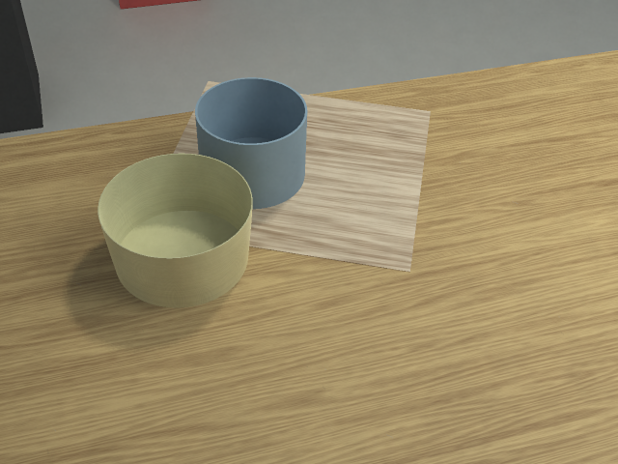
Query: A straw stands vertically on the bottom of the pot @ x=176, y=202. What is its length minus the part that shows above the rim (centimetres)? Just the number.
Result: 10.0
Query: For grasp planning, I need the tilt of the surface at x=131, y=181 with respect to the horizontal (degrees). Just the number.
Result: 86
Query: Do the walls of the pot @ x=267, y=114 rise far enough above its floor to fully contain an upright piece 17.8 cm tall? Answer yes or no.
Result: No
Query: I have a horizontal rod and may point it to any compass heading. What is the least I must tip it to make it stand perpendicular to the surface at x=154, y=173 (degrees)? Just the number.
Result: 4
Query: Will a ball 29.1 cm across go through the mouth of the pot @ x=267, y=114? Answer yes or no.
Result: No
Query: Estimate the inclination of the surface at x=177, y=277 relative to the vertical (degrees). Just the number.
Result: 4
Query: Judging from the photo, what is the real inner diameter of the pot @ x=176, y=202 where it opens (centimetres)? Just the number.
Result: 19.5
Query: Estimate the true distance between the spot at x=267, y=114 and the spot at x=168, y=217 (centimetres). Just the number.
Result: 23.1
